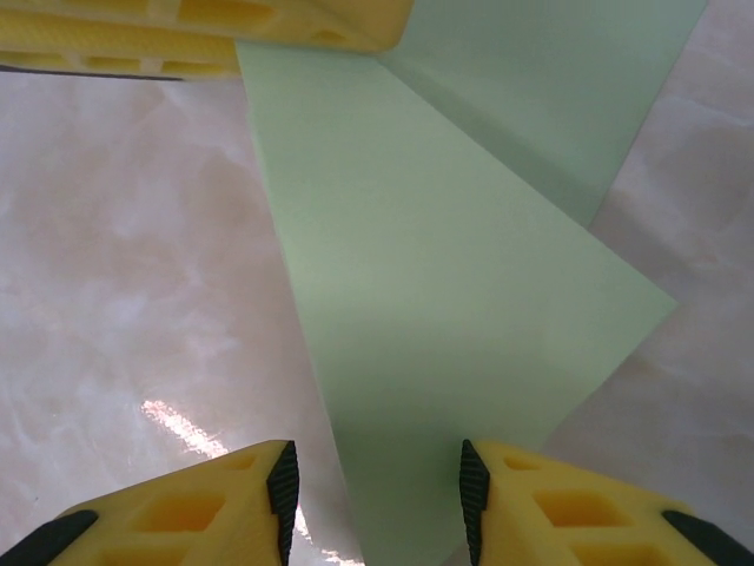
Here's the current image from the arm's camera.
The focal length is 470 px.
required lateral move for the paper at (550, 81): right
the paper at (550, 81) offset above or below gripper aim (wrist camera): 6.9cm up
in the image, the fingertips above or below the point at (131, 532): above
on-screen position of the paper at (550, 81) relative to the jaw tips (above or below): above
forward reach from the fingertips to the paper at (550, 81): 6.4cm
